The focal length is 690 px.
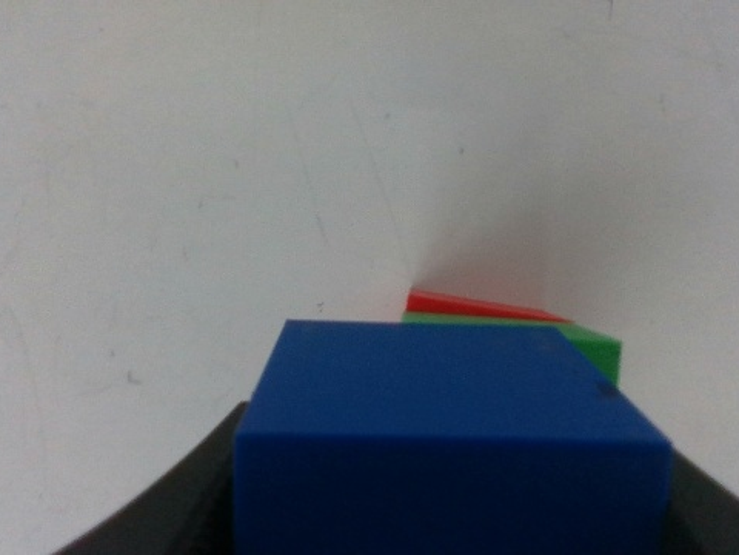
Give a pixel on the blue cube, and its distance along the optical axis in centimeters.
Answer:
(453,440), 8.5 centimeters

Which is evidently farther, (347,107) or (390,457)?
(347,107)

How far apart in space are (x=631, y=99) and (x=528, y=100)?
0.037 m

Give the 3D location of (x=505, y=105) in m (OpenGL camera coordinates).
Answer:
(0.049, 0.061, -0.249)

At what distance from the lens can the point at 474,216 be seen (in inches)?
9.74

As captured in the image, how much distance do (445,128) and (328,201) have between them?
49 millimetres

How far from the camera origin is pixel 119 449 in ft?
0.800

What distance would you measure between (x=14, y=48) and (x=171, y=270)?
96 mm

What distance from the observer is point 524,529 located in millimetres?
87

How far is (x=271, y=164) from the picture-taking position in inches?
9.74

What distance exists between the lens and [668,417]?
0.245 meters

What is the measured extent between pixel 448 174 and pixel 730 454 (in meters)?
0.140

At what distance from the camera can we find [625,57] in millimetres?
249

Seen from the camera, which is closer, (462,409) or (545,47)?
(462,409)

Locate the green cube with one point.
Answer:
(591, 347)

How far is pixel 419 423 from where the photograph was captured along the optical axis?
0.291 feet

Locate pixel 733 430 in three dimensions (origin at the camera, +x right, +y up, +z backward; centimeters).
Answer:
(12.8, -5.4, -24.5)

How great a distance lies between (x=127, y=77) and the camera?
248 millimetres
